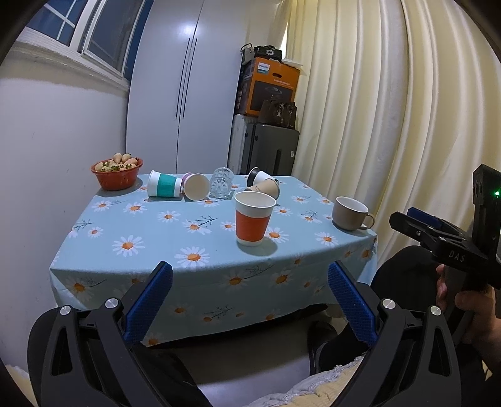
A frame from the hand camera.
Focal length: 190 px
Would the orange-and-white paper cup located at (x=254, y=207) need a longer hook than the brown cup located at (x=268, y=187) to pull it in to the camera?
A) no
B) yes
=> A)
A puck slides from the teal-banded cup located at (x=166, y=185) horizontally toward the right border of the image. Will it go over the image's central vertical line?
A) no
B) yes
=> B)
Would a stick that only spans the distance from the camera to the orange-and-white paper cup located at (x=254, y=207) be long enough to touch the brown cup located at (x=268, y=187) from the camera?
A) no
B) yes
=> A)
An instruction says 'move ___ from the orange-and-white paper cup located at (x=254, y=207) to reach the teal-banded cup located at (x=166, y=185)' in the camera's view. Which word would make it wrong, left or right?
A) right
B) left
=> A)
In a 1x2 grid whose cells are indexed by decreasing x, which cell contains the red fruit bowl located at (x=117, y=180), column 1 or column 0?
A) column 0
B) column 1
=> B)
